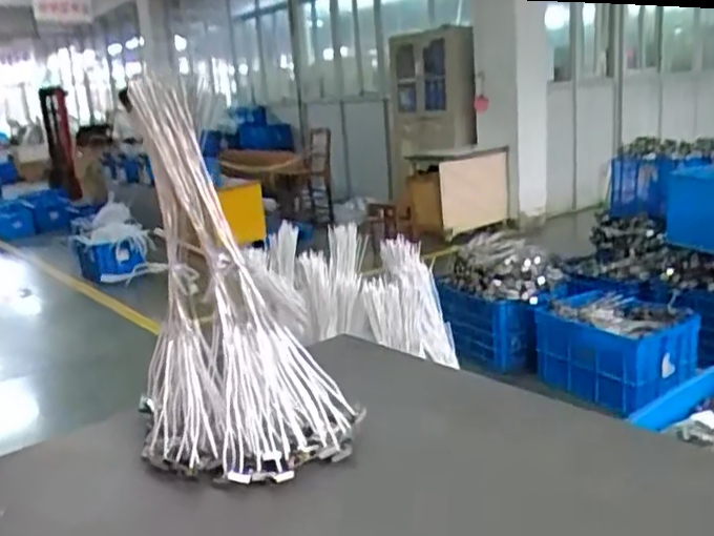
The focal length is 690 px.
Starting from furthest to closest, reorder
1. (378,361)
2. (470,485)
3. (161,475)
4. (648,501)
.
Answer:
(378,361) → (161,475) → (470,485) → (648,501)

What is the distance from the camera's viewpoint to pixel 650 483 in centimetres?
85.5

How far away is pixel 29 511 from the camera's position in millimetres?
1089

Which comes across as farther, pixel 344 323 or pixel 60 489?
pixel 344 323

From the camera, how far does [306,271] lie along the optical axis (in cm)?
221.1

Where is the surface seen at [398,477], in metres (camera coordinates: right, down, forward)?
(0.064, 0.325, 1.064)

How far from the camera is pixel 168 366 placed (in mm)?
1138

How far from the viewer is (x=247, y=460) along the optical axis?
107.6cm

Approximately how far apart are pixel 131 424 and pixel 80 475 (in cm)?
15.6

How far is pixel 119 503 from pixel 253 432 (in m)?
0.23

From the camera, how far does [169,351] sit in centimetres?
113.3

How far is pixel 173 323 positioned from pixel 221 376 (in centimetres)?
11.7

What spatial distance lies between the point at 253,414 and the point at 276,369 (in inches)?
3.23

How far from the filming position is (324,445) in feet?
3.63

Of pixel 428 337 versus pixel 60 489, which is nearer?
pixel 60 489

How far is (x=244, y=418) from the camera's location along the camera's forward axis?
1.13m

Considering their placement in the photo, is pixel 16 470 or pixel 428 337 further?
pixel 428 337

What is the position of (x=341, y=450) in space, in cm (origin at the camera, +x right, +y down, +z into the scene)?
(-2.4, 29.0, 109.2)

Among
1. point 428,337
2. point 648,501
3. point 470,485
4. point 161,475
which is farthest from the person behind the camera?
point 428,337

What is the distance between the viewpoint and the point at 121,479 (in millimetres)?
1114

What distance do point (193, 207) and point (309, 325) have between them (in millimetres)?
1296

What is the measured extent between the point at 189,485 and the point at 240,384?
0.17m

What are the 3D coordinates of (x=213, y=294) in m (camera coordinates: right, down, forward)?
(-0.229, 0.043, 1.093)
